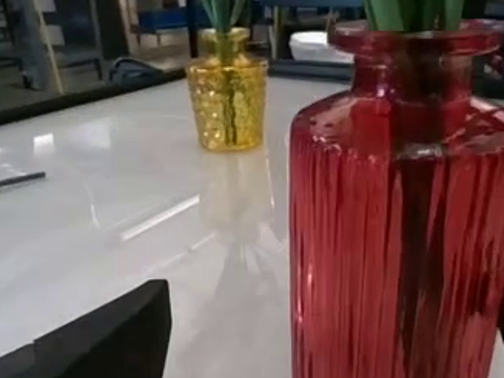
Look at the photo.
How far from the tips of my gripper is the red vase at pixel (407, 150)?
Estimated at 4.1 centimetres.
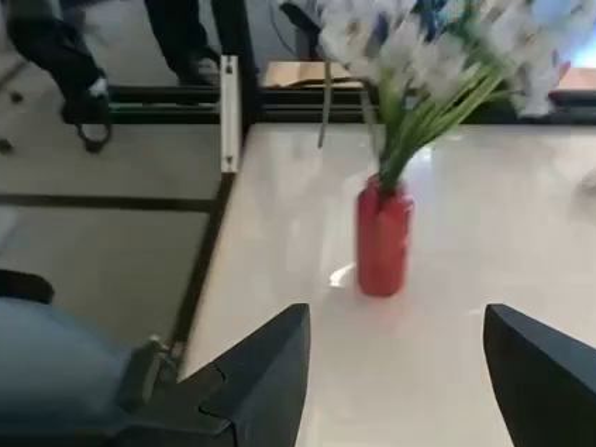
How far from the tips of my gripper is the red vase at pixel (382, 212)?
Estimated at 29.3 centimetres.
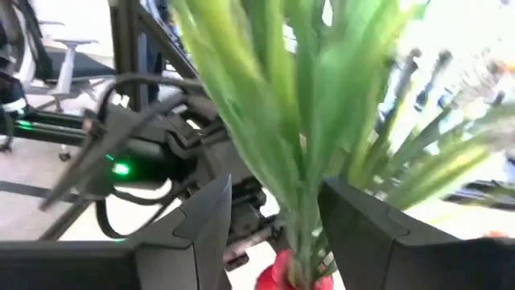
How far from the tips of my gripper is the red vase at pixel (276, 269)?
Estimated at 6.3 centimetres.
